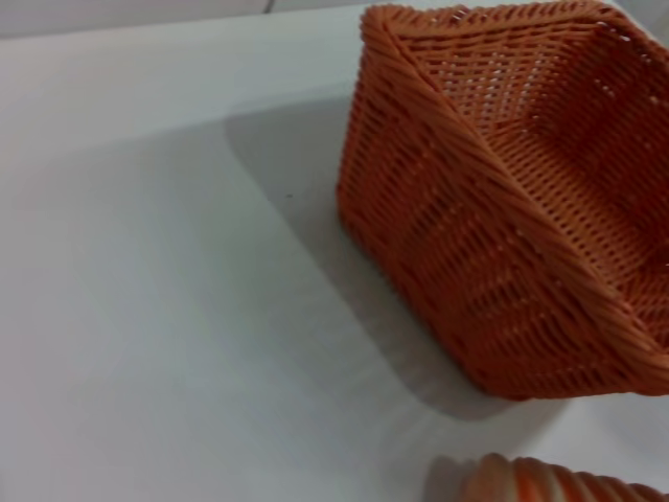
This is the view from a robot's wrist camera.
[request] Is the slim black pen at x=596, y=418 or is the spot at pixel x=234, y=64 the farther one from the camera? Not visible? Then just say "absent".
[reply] absent
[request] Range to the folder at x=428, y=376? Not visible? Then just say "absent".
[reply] absent
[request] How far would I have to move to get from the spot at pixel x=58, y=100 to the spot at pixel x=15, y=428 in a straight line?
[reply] Just about 0.15 m.
